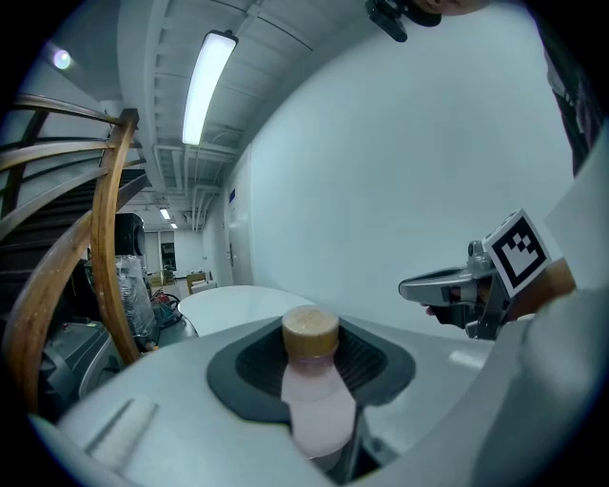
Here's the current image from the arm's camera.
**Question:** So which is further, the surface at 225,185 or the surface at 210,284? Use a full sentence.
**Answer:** As for the surface at 225,185 and the surface at 210,284, the farther away is the surface at 210,284.

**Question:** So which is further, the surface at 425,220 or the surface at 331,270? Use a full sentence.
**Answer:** As for the surface at 425,220 and the surface at 331,270, the farther away is the surface at 331,270.

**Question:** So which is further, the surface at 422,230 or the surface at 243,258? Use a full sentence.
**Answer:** As for the surface at 422,230 and the surface at 243,258, the farther away is the surface at 243,258.

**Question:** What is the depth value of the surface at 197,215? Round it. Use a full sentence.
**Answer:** From the lens, the surface at 197,215 is about 296 centimeters away.

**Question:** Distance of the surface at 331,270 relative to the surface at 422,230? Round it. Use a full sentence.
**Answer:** The vector from the surface at 422,230 to the surface at 331,270 has a length of 38 centimeters.

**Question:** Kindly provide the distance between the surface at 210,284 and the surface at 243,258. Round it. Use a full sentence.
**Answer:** distance from the surface at 210,284 to the surface at 243,258 is roughly 255 centimeters

